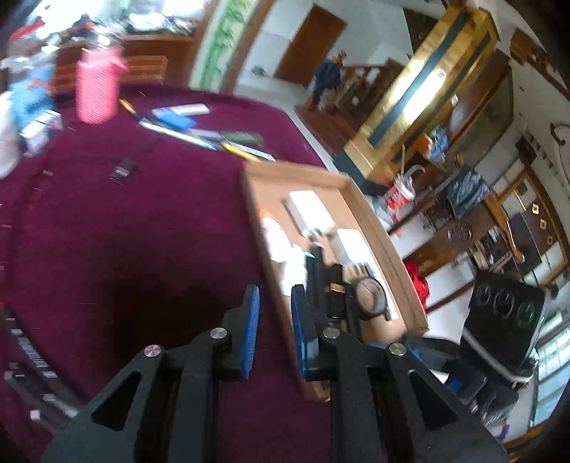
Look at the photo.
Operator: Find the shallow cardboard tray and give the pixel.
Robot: (363, 213)
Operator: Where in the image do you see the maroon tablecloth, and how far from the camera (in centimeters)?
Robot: (142, 232), 21 cm
